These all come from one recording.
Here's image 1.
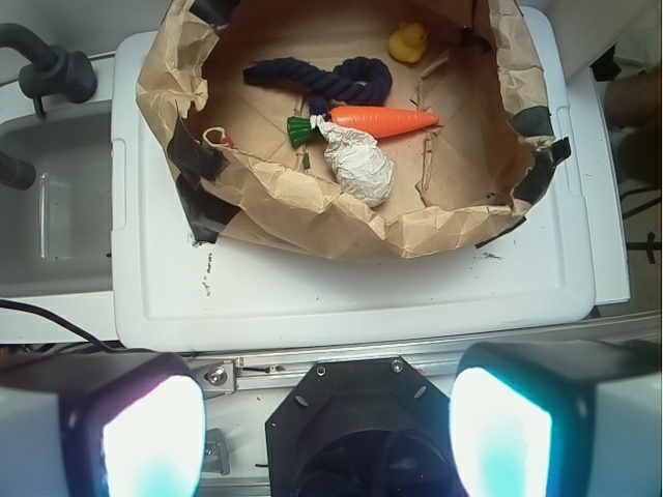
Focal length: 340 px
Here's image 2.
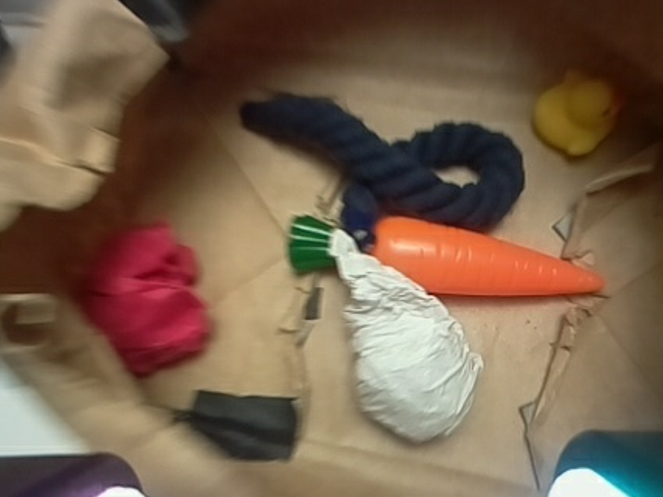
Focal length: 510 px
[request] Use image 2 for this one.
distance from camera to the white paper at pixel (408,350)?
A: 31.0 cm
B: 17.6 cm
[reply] B
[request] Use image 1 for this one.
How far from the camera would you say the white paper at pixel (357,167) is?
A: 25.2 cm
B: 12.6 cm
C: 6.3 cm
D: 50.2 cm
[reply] A
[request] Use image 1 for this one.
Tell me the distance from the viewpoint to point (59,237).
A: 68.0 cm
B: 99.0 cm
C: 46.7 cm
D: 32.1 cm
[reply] D
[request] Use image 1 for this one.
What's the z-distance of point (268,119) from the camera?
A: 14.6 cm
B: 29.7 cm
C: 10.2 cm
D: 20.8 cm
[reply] B
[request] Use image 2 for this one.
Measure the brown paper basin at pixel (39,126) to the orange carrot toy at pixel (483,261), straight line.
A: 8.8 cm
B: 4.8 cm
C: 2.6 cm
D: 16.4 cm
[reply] D
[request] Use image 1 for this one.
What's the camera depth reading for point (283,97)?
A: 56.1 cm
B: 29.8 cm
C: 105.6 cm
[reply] B
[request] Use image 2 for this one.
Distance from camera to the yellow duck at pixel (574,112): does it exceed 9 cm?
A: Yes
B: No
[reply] A
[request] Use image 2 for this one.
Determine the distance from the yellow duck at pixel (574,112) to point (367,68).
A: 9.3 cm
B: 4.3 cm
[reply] A
